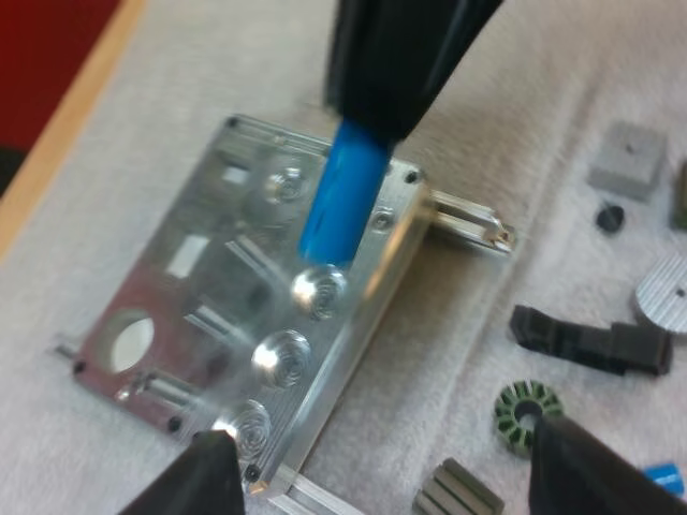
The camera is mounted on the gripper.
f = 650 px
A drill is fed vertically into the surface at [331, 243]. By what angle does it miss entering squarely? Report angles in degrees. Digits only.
51
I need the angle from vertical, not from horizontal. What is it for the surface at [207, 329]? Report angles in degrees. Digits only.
89
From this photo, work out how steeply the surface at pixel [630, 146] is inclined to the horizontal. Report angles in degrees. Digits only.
5
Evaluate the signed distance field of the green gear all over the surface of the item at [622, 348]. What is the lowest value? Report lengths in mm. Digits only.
26
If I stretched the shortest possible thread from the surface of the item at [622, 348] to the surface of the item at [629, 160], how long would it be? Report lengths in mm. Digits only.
96
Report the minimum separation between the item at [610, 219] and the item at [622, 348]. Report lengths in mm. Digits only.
73
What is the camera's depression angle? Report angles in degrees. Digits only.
60
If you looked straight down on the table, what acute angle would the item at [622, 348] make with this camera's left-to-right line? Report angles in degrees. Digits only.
20
